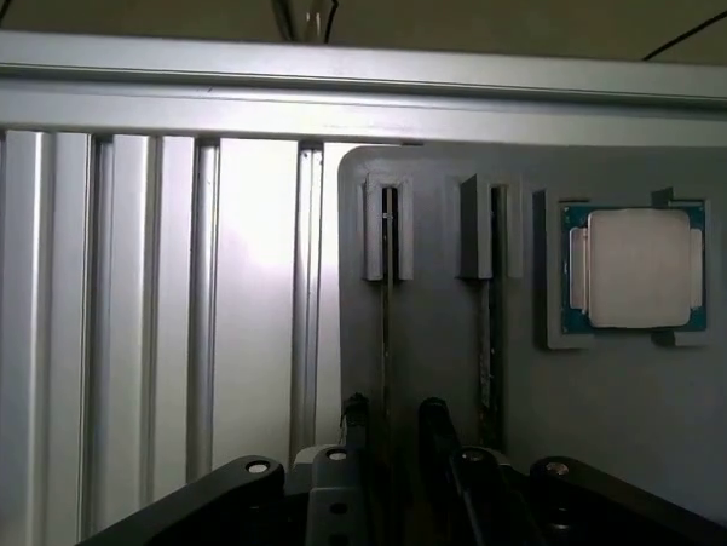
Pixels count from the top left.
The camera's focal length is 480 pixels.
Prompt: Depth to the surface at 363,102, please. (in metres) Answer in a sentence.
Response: The surface at 363,102 is at a depth of 0.189 metres.

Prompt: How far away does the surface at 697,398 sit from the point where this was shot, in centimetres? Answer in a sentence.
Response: The surface at 697,398 is at a depth of 18.3 centimetres.

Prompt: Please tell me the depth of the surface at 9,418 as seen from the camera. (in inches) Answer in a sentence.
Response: The surface at 9,418 has a depth from the camera of 6.9 inches.

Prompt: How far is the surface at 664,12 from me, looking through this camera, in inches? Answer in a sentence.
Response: The surface at 664,12 has a depth from the camera of 43.7 inches.

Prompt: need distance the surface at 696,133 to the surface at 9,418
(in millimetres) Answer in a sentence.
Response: In the real scene, the surface at 696,133 and the surface at 9,418 are separated by 290 millimetres, point to point.

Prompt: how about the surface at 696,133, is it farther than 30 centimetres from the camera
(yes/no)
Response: No

